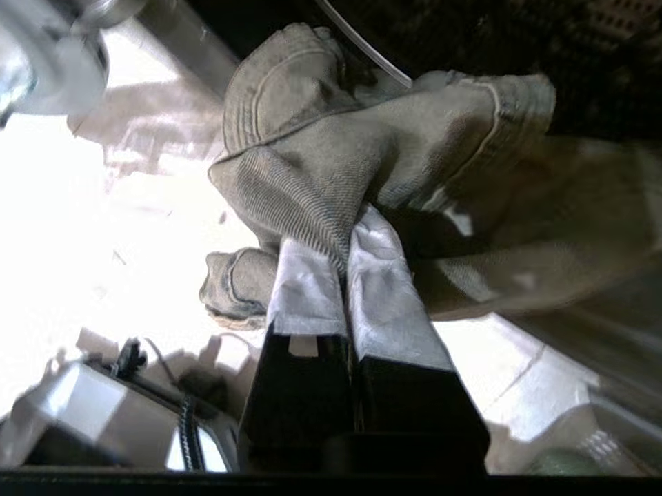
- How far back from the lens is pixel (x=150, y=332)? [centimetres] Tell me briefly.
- The camera is separated from pixel (x=150, y=332) by 91.5 cm.
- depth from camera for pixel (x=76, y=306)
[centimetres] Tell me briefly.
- The distance between the lens and pixel (x=76, y=306) is 98.0 cm.
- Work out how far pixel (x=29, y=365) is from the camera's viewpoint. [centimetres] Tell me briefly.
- In camera coordinates, pixel (x=29, y=365) has a depth of 96.6 cm.
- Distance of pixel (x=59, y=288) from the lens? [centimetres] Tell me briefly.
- Pixel (x=59, y=288) is at a depth of 100.6 cm.
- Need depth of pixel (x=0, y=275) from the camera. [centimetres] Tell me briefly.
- The depth at pixel (x=0, y=275) is 106.1 cm.
